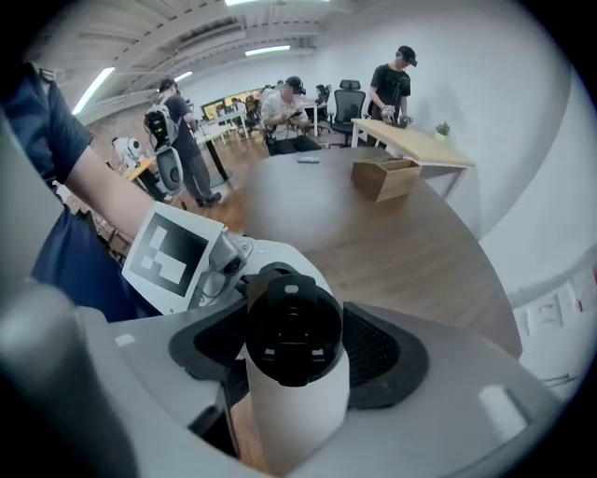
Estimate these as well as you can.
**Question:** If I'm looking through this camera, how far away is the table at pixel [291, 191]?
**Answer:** 0.487 meters

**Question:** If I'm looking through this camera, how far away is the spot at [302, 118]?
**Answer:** 1.200 meters

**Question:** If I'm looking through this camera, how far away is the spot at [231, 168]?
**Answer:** 2.139 meters

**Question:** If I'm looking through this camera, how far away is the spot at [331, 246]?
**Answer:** 0.350 meters

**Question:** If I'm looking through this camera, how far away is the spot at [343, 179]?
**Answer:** 0.513 meters

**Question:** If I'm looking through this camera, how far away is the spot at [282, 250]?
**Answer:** 0.151 meters

